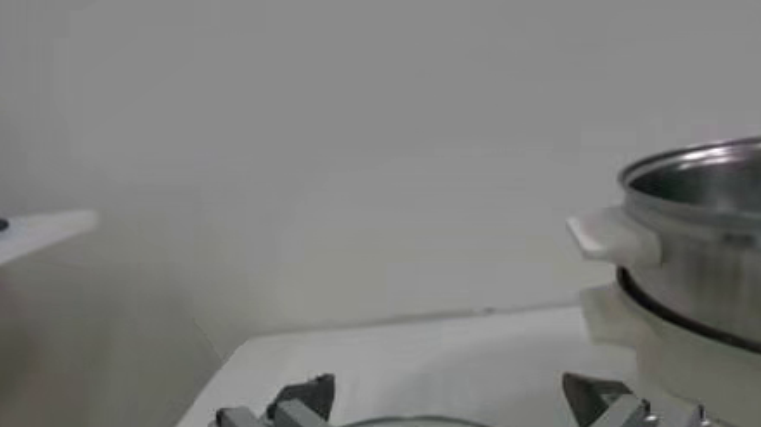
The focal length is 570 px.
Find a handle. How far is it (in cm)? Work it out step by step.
Location: (616, 242)
Edge pixels: (573, 236), (656, 236)
Size in pixels = 656 − 573 = 83 px
Real size ≈ 5.1 cm
Distance from the camera = focal length × real size / size in pixels = 570 × 5.1 / 83 = 35.0 cm
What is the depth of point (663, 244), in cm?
32.4
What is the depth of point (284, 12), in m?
0.660
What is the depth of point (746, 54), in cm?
65.0
